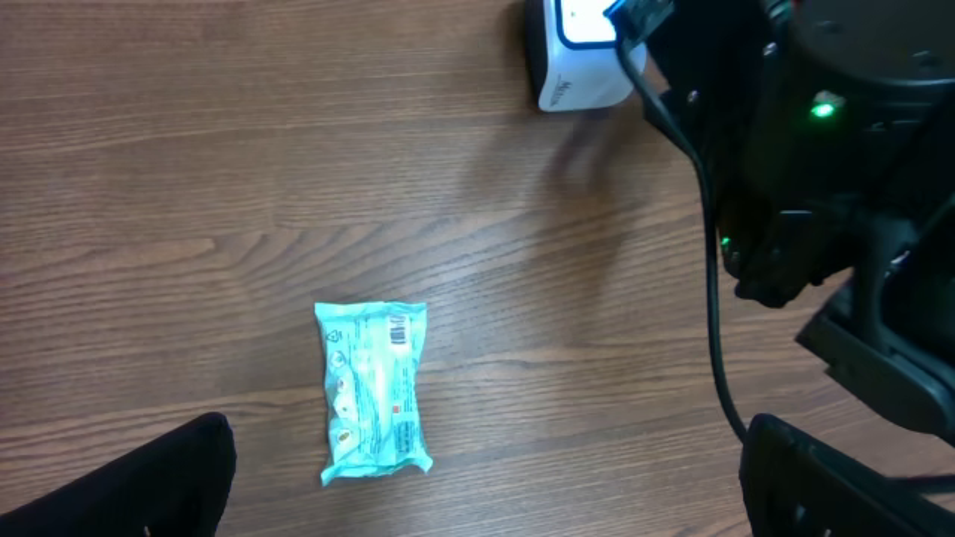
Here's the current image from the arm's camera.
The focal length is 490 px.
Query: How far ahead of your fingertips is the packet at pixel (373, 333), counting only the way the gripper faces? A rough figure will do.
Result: Approx. 24 cm
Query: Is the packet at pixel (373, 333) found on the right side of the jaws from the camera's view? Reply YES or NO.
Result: NO
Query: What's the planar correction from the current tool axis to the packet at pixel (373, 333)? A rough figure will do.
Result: Left: 8 cm / down: 13 cm
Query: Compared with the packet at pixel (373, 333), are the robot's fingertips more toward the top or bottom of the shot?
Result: Bottom
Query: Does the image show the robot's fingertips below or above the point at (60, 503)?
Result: Above
